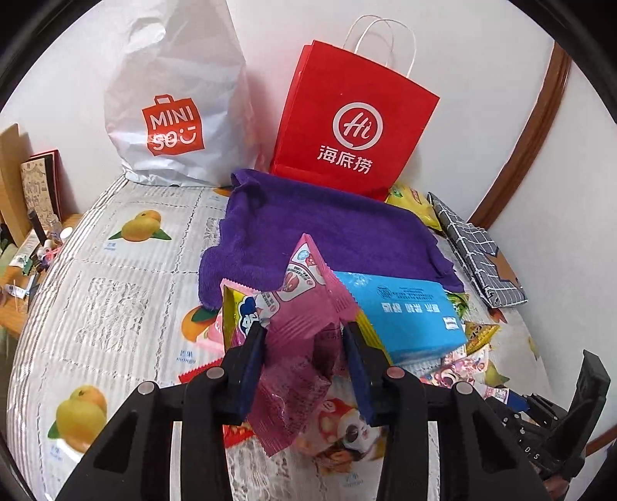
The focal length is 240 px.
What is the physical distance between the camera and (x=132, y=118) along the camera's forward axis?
22.3 centimetres

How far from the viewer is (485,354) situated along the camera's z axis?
0.223 meters

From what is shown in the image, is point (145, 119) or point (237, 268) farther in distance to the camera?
point (145, 119)

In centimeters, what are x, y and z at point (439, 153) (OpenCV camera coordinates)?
(34.6, -29.2, 48.1)

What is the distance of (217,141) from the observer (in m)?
0.284

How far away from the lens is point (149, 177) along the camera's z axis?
0.305 m

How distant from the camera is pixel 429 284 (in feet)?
0.806

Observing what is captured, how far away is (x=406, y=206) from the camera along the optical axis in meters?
0.461

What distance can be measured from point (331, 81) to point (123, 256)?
364mm

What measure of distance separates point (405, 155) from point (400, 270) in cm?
20.9

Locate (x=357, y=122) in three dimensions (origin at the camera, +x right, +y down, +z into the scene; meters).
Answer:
(0.086, -0.232, 0.320)

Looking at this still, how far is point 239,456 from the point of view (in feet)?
0.420

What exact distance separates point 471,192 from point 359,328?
2.418 feet

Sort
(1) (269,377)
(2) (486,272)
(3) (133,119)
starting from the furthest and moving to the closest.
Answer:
(2) (486,272), (3) (133,119), (1) (269,377)

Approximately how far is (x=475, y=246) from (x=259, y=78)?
0.641 meters

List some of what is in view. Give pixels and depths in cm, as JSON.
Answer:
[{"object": "red paper bag", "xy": [355, 130], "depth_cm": 33.0}, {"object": "purple towel", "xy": [328, 235], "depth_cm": 34.7}, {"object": "pink snack packet", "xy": [308, 304], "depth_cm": 10.7}, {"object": "white plastic bag", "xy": [173, 115], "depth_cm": 23.9}]

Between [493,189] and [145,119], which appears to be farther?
[493,189]

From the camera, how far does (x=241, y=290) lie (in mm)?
143
